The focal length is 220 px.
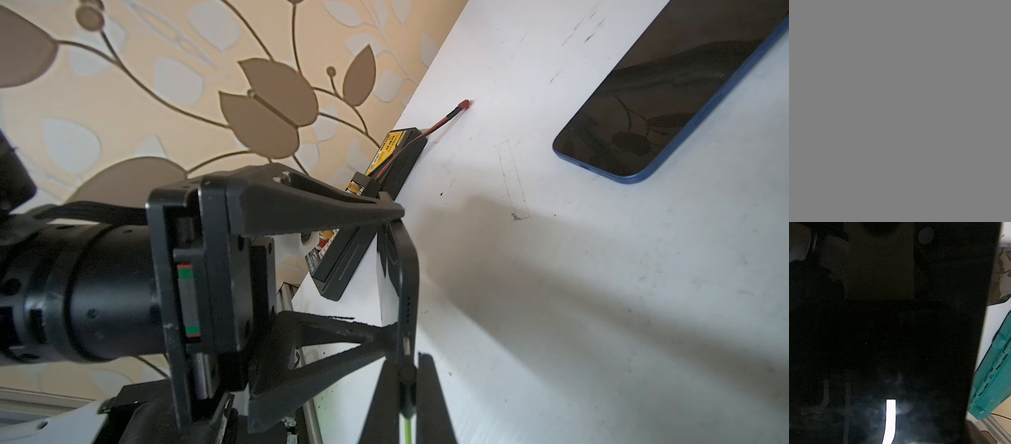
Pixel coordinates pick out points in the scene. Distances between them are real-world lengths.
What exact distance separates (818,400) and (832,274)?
0.045 metres

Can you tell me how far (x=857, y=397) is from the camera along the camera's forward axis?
0.277 feet

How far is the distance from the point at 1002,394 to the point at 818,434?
0.453m

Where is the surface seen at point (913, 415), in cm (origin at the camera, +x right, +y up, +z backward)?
(0.4, -2.9, -9.0)

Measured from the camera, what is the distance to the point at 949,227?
0.063 meters

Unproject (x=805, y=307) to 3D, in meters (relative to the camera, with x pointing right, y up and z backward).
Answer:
(-0.030, 0.008, -0.068)

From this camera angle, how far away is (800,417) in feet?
0.280

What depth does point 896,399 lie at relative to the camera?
3.41 inches

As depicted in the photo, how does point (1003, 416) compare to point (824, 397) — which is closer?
point (824, 397)

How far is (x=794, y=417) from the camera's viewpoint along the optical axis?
0.085 m

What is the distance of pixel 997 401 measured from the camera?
0.478 meters

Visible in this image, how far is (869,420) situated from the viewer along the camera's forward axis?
3.52 inches

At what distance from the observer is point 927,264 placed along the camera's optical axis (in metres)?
0.067

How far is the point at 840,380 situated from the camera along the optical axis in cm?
8.0

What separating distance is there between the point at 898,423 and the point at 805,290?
0.059m

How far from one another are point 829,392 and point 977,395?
0.432 metres

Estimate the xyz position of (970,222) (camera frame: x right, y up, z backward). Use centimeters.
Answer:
(2.0, 3.0, -6.3)
